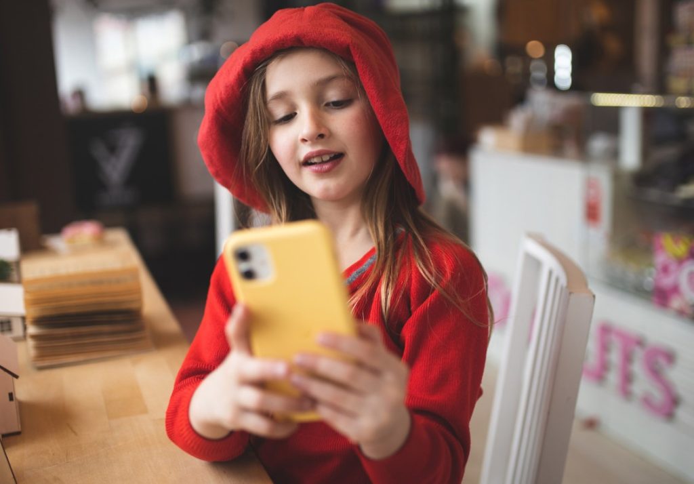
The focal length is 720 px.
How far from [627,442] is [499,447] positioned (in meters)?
1.40

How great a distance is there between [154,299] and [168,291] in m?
3.35

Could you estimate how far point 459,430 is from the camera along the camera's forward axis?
0.83 meters

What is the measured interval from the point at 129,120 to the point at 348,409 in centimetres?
502

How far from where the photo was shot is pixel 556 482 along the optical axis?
1026 mm

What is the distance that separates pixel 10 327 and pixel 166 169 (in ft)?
13.4

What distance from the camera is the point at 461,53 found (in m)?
5.92

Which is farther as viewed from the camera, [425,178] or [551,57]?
[425,178]

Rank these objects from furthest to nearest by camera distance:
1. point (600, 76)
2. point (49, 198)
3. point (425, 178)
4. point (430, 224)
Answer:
point (425, 178)
point (600, 76)
point (49, 198)
point (430, 224)

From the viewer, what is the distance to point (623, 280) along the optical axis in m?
2.51

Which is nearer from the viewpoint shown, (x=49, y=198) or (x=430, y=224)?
(x=430, y=224)

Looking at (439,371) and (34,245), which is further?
(34,245)

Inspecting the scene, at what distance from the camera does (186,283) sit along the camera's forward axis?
5148mm

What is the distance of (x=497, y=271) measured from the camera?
10.8 feet

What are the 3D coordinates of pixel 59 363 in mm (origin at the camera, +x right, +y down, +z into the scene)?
(-513, 218, 1284)

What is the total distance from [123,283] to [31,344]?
0.63ft

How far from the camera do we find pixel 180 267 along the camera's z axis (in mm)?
5461

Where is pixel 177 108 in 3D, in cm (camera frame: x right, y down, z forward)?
(-127, -100, 537)

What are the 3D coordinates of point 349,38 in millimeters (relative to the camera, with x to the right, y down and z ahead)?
(3, -263, 927)

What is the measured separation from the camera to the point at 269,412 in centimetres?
67

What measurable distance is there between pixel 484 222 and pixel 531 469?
2.46m

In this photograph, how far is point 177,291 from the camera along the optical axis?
4.92m

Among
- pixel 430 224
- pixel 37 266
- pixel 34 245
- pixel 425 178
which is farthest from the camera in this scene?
pixel 425 178
